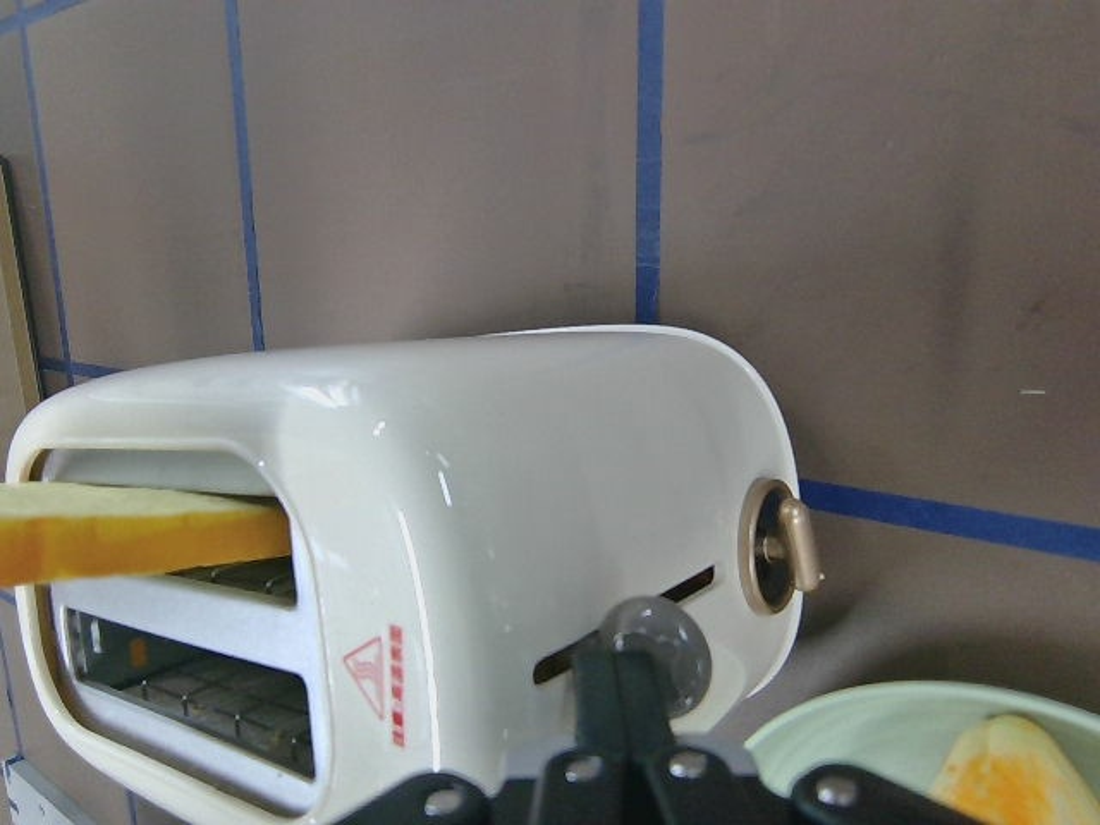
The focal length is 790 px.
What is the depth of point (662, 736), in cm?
12.4
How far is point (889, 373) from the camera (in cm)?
24.9
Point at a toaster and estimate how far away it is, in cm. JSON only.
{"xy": [478, 490], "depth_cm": 15.2}
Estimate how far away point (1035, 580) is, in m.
0.234
